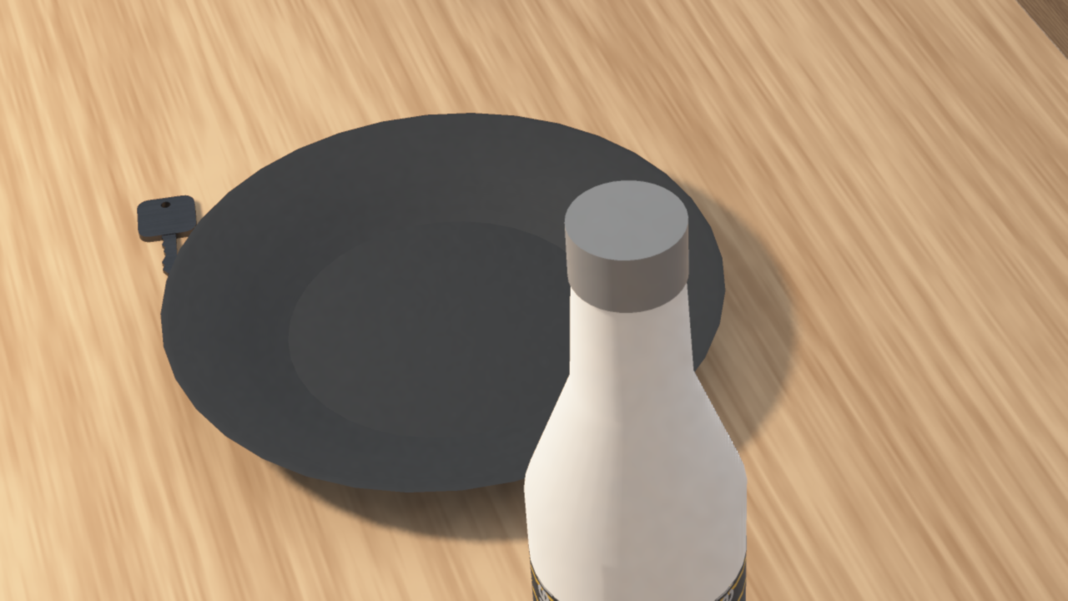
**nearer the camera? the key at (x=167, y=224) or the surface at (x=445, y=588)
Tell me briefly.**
That's the surface at (x=445, y=588).

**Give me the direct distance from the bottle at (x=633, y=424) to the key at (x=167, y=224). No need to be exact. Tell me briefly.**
They're about 15 inches apart.

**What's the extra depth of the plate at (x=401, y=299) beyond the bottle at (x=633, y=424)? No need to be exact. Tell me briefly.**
Around 12 inches, I think.

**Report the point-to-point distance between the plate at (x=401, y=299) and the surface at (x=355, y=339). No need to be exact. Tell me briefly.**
Straight line: 1 inch.

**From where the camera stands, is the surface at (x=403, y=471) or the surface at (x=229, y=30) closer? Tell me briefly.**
The surface at (x=403, y=471) is closer.

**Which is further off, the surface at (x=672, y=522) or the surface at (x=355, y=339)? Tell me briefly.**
I'd go with the surface at (x=355, y=339).

